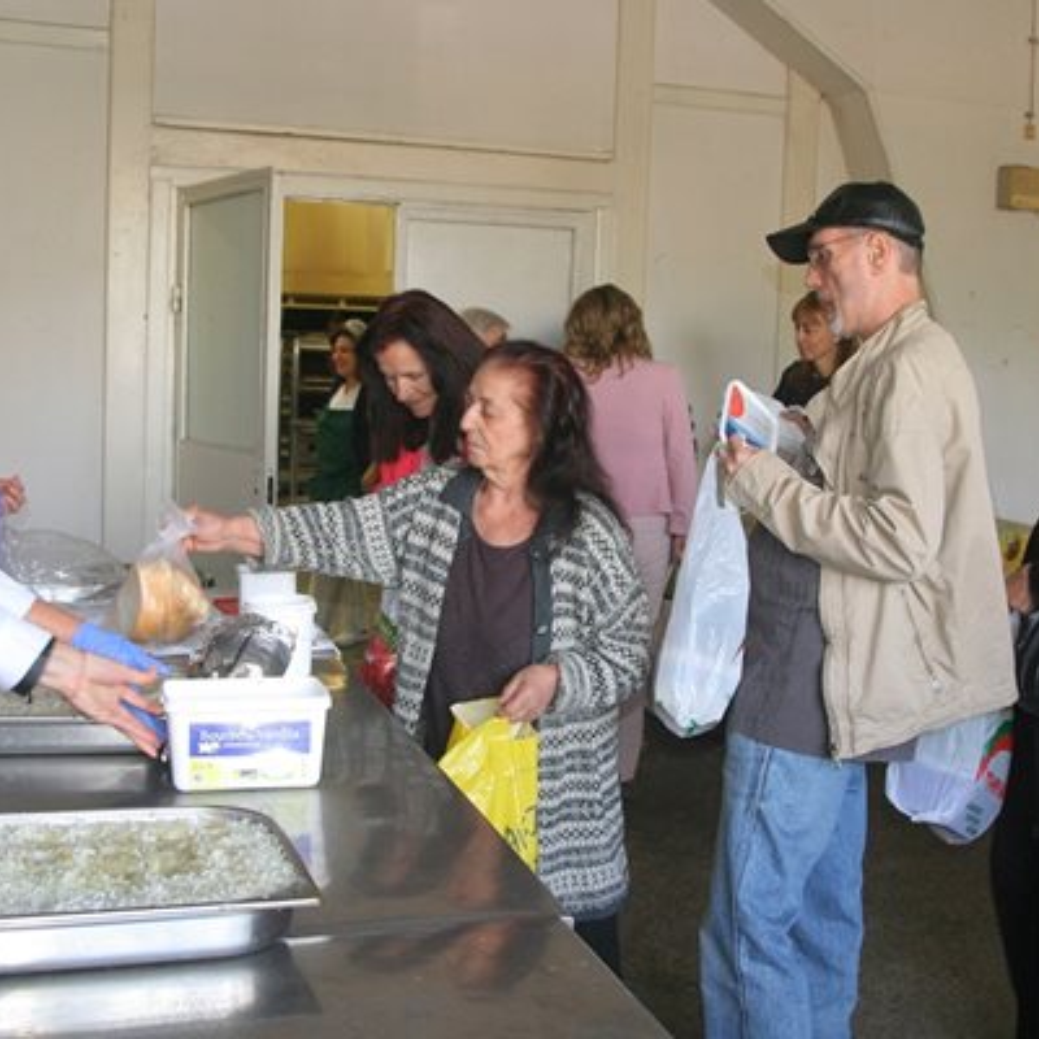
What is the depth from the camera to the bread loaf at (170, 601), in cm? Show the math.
Edges: (117, 603), (211, 603)
Real size across the line of sight ~ 13.6 cm
Size in pixels = 211 - 117 = 94 px
Focal length ~ 1460 px
Distance from the camera = focal length * real size / size in pixels = 1460 * 13.6 / 94 = 211.2 cm
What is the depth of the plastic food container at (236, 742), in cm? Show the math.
Edges: (162, 703), (331, 703)
Real size across the line of sight ~ 19.6 cm
Size in pixels = 331 - 162 = 169 px
Distance from the camera = focal length * real size / size in pixels = 1460 * 19.6 / 169 = 169.3 cm
